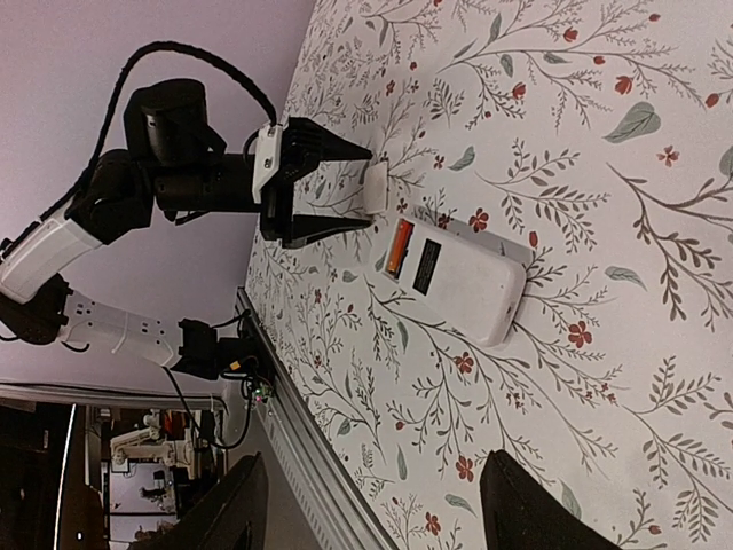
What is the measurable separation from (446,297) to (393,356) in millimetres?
96

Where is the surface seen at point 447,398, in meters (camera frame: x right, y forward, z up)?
(0.056, 0.263, -0.088)

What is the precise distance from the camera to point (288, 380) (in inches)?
20.89

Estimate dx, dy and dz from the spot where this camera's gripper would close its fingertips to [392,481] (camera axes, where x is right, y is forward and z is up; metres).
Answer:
(0.019, 0.211, -0.127)

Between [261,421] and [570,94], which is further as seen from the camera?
[261,421]

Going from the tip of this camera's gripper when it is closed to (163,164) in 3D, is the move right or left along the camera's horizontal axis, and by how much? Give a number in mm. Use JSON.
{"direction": "left", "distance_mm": 178}

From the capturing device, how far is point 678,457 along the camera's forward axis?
0.125 metres

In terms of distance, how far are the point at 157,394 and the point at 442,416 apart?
31.21 inches

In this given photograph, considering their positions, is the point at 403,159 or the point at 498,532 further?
the point at 403,159

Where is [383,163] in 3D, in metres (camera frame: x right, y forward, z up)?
(0.014, 0.365, 0.105)

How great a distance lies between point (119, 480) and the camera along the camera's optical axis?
321.4cm

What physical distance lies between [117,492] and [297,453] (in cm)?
422.5

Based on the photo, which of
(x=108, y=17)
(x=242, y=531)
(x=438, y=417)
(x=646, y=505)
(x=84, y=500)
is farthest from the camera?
(x=84, y=500)

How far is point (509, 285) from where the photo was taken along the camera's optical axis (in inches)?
8.24

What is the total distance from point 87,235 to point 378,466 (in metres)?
0.353

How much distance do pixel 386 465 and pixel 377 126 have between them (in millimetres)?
326

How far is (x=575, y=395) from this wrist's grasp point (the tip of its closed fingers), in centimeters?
13.9

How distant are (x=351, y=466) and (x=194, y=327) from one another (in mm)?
358

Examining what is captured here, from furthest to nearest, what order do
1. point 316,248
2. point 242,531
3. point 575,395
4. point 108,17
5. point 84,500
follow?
point 84,500 → point 108,17 → point 316,248 → point 575,395 → point 242,531

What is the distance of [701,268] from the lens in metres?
0.129

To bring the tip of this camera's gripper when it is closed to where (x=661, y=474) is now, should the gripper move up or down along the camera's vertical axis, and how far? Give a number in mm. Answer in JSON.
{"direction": "down", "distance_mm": 41}

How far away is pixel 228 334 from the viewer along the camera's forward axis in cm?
84.1

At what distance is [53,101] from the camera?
0.520 metres

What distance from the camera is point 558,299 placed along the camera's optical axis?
19.8 cm

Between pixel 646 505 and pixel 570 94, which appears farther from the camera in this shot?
pixel 570 94

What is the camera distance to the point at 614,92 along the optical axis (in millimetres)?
169

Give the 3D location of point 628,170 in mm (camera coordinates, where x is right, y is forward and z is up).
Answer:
(132, 164, 52)
